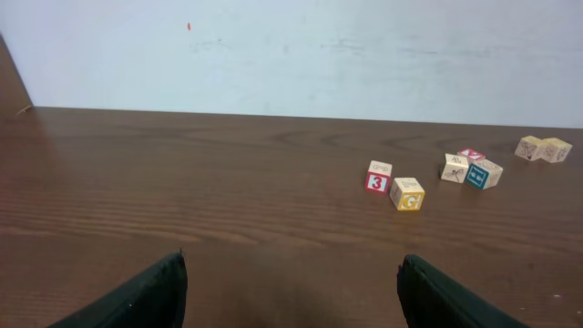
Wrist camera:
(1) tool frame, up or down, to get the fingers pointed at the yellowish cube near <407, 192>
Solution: To aim directly at the yellowish cube near <407, 192>, the end effector must shift, in its own frame, down.
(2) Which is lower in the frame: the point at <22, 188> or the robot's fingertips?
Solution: The robot's fingertips are lower in the frame.
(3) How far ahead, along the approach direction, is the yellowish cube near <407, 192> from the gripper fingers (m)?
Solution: In the gripper's forward direction, the gap from the tips to the yellowish cube near <407, 192> measures 0.239 meters.
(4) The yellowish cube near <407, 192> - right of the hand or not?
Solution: Yep
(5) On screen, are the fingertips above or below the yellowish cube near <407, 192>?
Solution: The fingertips appear below the yellowish cube near <407, 192> in the shot.
